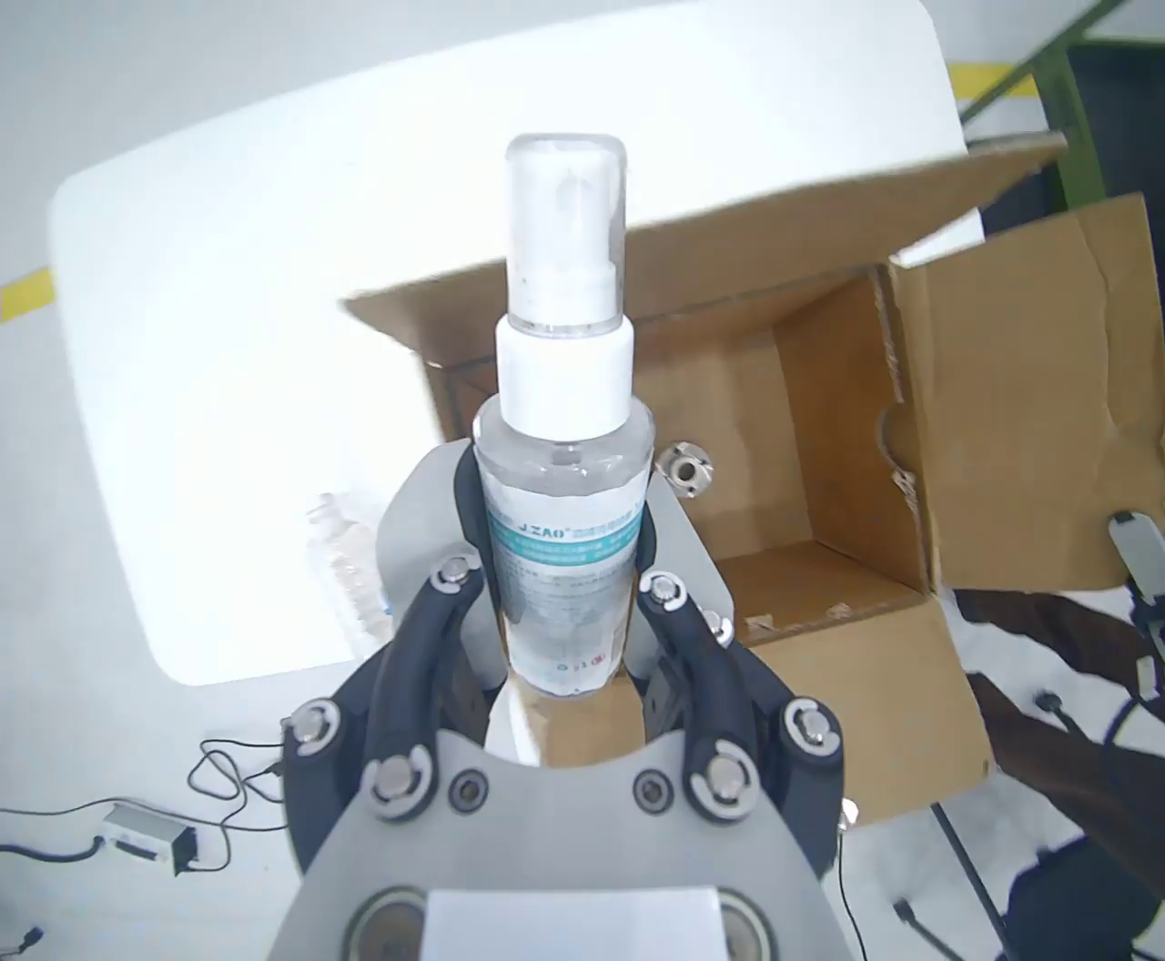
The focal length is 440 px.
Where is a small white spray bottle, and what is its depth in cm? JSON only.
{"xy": [564, 441], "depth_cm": 9.4}
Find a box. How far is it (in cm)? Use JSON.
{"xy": [965, 415], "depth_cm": 25.7}
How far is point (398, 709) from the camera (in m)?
0.069
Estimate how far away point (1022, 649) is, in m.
1.097
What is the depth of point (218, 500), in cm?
46.7
